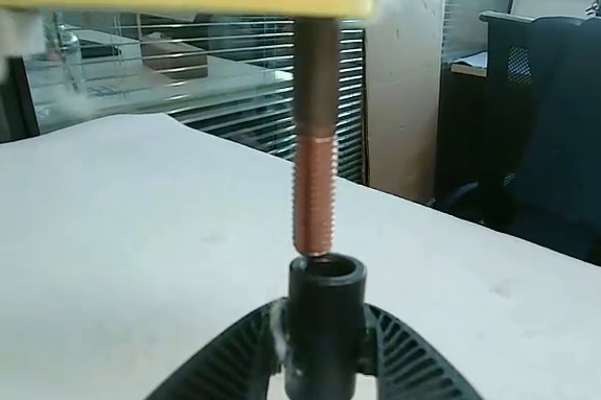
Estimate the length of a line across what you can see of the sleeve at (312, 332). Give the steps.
Actual size ≈ 2.4 cm
Edge pixels: (273, 332), (366, 332)
Size in pixels = 366 − 273 = 93 px
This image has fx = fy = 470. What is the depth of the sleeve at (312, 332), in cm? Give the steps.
Depth = focal length × actual size ÷ size in pixels = 470 × 2.4 ÷ 93 = 12.1 cm
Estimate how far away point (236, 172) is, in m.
0.56
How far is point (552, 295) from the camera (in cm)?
39.3
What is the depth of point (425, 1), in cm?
123.6
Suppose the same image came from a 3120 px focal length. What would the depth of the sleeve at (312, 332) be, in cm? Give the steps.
Depth = focal length × actual size ÷ size in pixels = 3120 × 2.4 ÷ 93 = 80.5 cm
